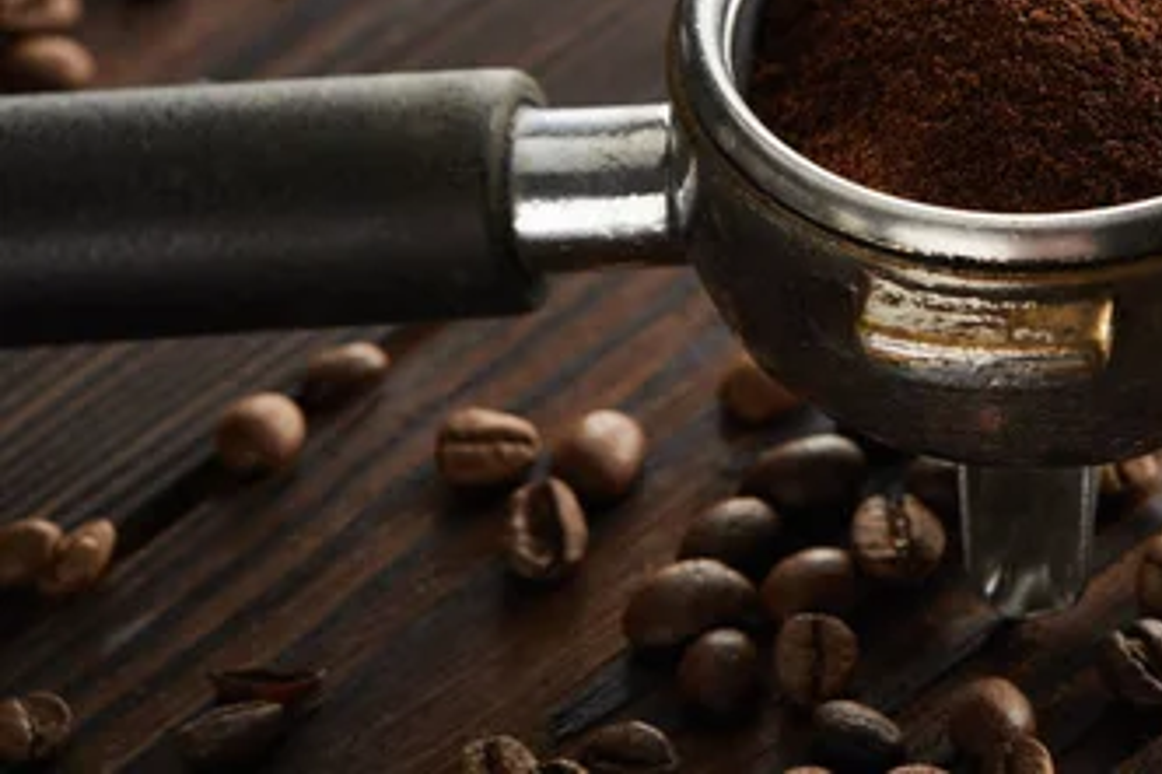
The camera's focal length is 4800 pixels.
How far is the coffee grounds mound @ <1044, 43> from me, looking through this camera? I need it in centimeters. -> 43.9
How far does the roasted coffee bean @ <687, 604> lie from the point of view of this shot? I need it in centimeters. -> 47.1
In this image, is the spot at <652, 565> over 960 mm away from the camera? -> No
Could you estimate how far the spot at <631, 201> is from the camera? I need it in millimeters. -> 447
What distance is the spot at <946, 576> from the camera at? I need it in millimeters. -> 480
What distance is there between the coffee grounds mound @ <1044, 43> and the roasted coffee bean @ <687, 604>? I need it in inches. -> 2.9
